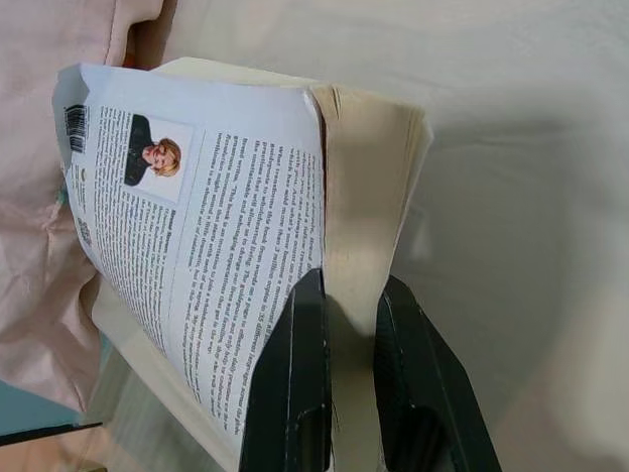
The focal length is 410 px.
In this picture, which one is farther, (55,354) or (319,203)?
(55,354)

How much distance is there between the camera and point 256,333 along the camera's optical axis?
0.388ft

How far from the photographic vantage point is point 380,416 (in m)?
0.079

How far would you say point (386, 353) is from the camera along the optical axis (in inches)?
3.11

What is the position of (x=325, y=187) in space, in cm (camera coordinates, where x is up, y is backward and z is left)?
(1.0, -8.4, -0.2)

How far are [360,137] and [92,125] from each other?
163 mm

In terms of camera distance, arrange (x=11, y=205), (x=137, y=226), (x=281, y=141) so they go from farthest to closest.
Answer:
(x=11, y=205), (x=137, y=226), (x=281, y=141)

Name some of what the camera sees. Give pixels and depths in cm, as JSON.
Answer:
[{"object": "book", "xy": [242, 244], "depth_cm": 12.3}]

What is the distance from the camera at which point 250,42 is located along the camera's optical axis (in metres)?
0.253

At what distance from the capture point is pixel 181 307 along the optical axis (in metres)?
0.138

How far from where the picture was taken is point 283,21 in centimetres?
23.4

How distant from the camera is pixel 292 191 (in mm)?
112

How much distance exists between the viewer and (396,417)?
71mm

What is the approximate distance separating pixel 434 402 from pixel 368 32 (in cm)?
17.8

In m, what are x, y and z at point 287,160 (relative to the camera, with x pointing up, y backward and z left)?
(0.021, -0.113, 0.007)

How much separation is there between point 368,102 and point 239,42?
8.49 inches

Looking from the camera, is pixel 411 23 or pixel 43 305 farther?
pixel 43 305
